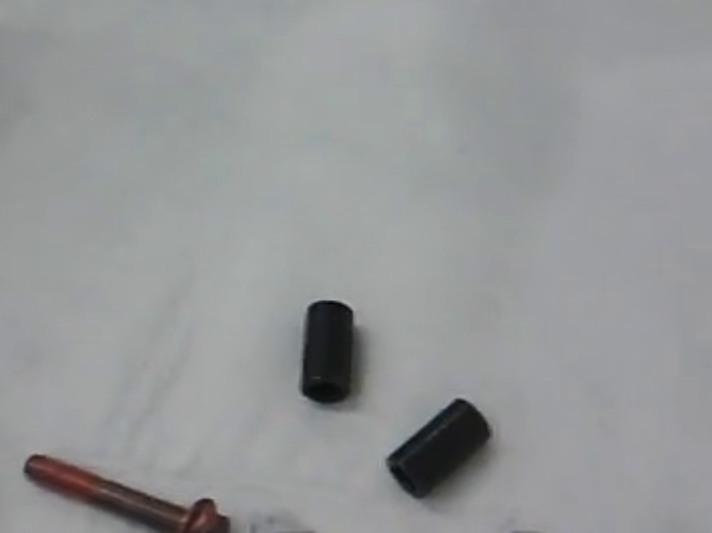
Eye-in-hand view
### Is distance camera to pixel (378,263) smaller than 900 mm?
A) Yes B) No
A

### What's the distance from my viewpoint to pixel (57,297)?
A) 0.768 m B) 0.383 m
B

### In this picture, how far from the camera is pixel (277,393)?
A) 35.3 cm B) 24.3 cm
A

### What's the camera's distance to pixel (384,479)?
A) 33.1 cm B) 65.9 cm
A

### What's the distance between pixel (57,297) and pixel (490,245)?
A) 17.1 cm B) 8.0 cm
A

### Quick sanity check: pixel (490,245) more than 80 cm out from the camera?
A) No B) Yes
A

